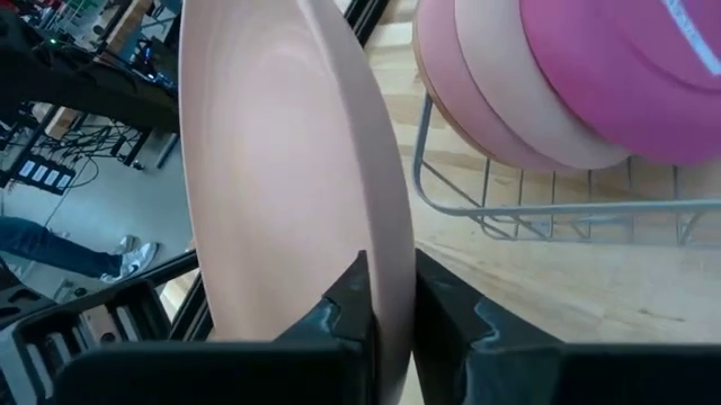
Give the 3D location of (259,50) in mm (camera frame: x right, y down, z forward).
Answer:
(-39, -60, 144)

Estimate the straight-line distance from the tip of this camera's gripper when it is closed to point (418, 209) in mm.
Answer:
300

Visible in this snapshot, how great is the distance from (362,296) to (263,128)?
0.11 metres

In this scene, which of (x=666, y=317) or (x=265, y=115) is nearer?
(x=265, y=115)

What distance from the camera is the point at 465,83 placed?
246mm

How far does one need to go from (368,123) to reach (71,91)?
356 millimetres

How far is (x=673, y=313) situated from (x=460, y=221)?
0.575 ft

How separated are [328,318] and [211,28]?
14.7 cm

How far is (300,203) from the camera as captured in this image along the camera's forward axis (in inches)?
5.93

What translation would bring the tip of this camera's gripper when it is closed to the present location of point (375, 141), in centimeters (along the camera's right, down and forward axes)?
(-0.7, -3.0, -3.7)

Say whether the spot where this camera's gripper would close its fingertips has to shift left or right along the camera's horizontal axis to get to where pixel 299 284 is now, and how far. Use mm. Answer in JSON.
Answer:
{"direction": "left", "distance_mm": 36}

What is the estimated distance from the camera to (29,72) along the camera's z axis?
280mm

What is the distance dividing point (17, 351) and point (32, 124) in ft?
6.17

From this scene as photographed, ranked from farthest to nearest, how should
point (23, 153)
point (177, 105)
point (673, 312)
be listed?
point (23, 153)
point (177, 105)
point (673, 312)

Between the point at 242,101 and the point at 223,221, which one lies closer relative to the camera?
the point at 242,101

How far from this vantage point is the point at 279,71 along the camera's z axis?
139 mm

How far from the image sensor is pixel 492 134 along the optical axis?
0.25 m

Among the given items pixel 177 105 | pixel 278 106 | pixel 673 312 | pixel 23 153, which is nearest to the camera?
pixel 278 106

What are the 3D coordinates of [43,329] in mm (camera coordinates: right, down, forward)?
(-128, 52, 147)

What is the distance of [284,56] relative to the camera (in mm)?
134

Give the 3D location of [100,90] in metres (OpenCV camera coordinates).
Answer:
(-0.235, -0.101, 0.329)

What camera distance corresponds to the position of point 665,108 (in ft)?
0.70

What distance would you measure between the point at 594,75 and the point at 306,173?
0.19m

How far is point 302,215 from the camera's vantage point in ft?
0.50

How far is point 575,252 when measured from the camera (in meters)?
0.30

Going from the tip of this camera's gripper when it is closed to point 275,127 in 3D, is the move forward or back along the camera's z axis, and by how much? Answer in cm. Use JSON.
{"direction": "forward", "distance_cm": 4.4}
